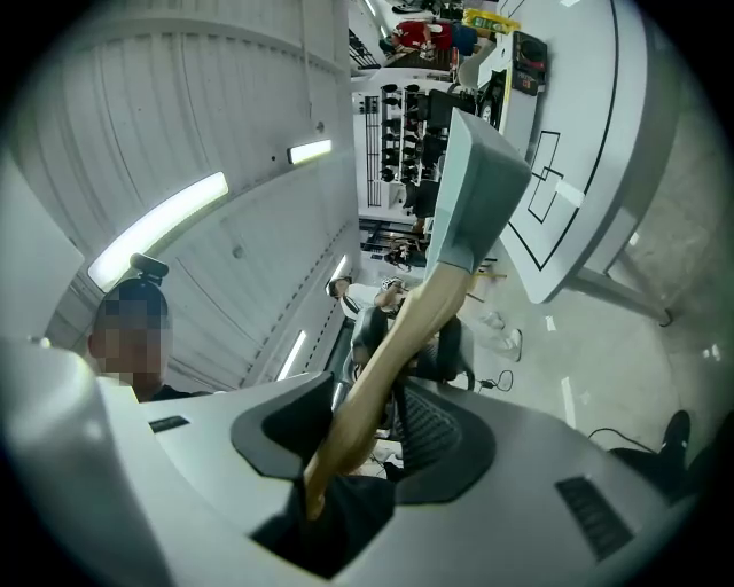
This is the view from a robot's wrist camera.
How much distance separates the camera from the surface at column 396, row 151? about 293.1cm
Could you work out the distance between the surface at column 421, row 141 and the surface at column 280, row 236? about 297.9cm
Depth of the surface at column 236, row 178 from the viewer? about 146.9cm
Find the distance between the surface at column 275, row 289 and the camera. about 258.8cm
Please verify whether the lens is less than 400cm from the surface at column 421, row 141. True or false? true
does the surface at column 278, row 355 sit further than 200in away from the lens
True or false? false
